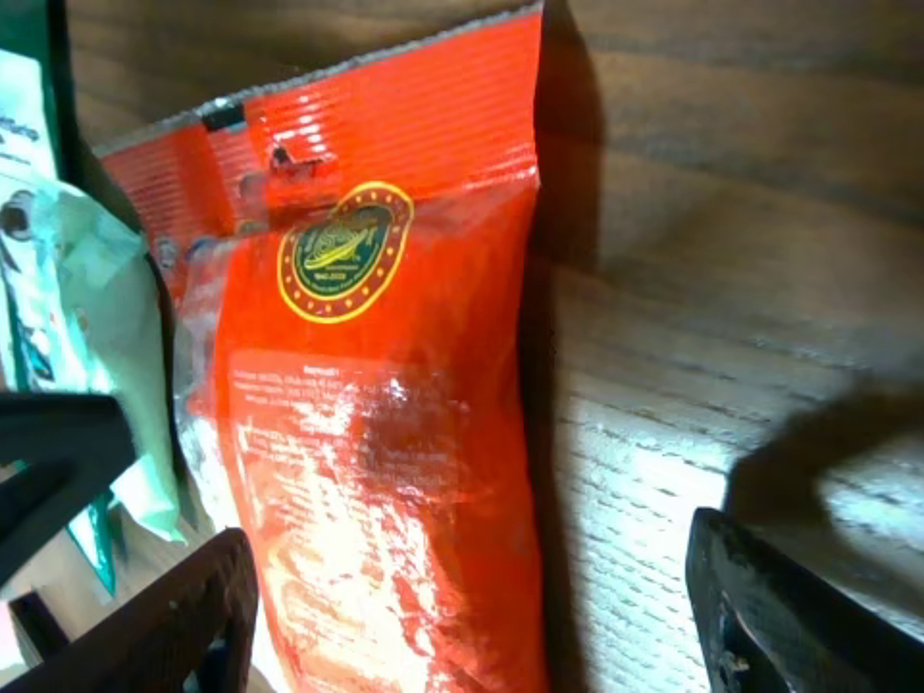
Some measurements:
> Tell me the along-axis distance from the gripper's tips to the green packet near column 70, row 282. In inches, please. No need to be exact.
5 inches.
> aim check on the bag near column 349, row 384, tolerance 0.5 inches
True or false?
False.
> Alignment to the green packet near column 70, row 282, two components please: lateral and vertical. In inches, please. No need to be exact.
Left by 5 inches, up by 0 inches.
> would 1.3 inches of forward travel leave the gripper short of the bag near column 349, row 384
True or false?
False.
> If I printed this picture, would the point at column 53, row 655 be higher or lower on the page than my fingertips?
Lower.
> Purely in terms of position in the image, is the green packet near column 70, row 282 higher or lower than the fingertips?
Higher.
